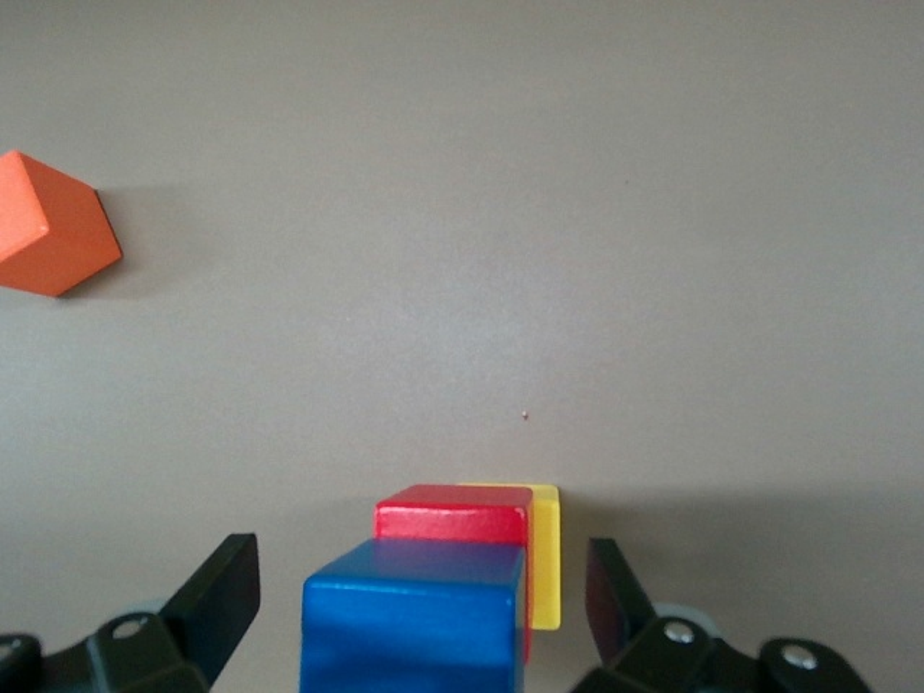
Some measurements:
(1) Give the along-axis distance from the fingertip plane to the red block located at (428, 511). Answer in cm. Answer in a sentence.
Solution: That'd be 1.4 centimeters.
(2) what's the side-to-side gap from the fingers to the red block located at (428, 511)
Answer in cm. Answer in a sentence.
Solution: It comes to 0.1 centimeters to the left.
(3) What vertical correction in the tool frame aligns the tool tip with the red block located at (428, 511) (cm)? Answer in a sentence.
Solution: That's 0.7 centimeters up, gripper frame.
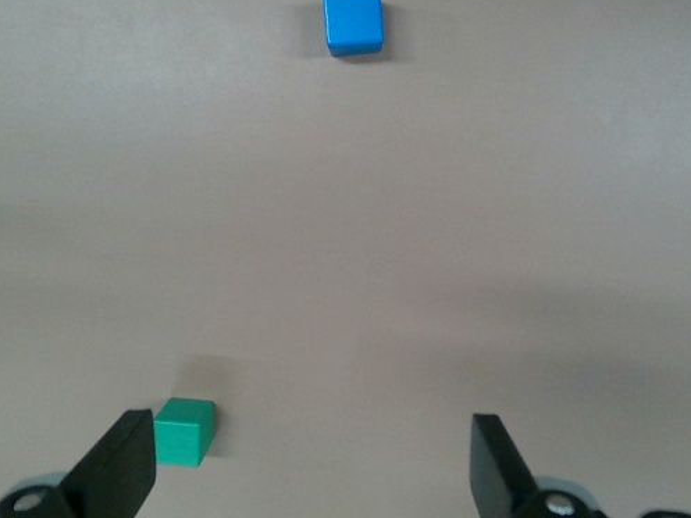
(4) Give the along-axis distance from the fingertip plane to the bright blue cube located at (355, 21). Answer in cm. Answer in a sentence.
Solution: That'd be 33.5 centimeters.
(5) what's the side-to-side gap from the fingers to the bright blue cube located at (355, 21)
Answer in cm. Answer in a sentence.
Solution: It comes to 1.5 centimeters to the right.
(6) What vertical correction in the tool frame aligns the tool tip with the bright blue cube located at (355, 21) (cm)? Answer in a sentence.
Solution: That's 20.7 centimeters up, gripper frame.
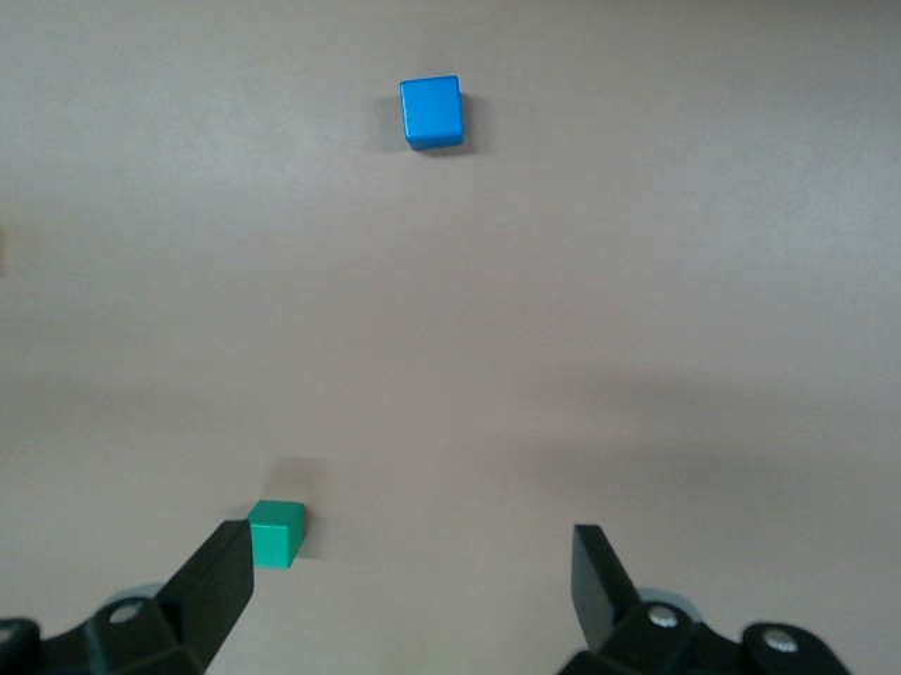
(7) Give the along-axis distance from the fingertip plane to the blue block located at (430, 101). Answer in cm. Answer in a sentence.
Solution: That'd be 32.9 centimeters.
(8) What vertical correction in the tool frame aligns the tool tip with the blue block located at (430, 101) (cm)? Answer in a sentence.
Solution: That's 22.7 centimeters up, gripper frame.
